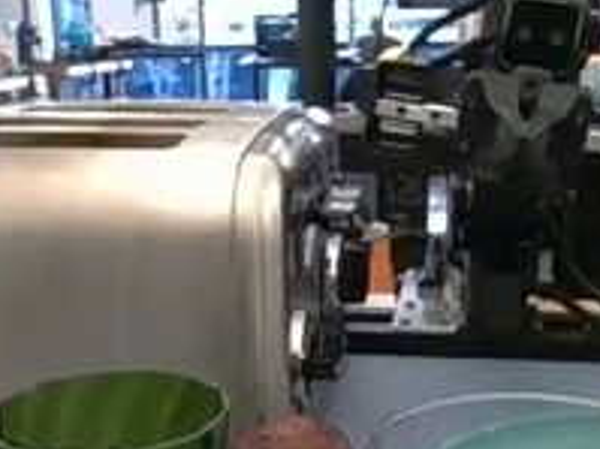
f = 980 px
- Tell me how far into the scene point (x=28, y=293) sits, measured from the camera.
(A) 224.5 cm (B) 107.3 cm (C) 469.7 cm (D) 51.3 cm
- (D)
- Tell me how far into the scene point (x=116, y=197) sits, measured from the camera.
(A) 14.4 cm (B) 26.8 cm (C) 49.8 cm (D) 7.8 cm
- (C)
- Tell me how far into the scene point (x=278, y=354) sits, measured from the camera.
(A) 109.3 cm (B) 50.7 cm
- (B)
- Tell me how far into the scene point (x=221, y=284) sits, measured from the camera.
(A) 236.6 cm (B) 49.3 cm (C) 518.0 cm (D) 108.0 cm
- (B)
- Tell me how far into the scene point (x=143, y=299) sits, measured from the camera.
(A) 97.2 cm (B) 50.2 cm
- (B)
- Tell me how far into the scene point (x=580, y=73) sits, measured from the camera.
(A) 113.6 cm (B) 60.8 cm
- (B)
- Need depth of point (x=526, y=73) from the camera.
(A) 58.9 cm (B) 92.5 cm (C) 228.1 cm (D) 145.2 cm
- (A)
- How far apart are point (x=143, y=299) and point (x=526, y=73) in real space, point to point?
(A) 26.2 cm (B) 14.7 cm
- (A)
